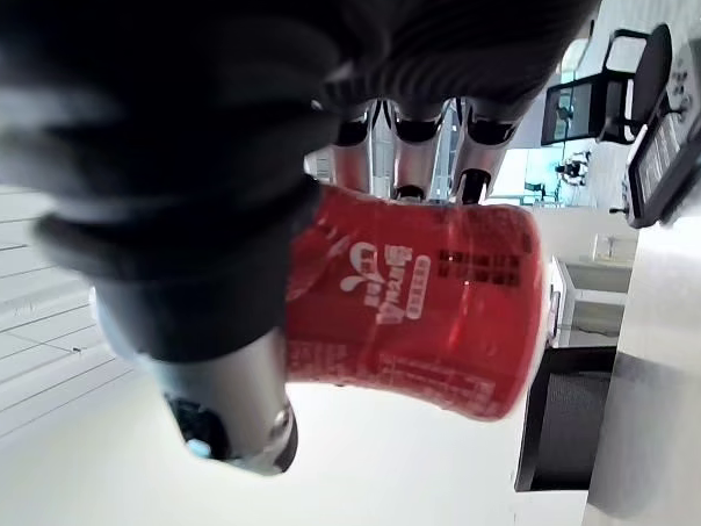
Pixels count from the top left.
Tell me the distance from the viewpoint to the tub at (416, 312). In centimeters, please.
Approx. 9.1cm
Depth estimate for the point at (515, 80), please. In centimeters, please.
Approx. 8.2cm
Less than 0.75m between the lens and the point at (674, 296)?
Yes
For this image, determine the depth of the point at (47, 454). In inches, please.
Approx. 56.4in
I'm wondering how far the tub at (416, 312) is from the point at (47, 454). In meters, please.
Approx. 2.034m
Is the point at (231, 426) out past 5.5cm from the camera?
Yes
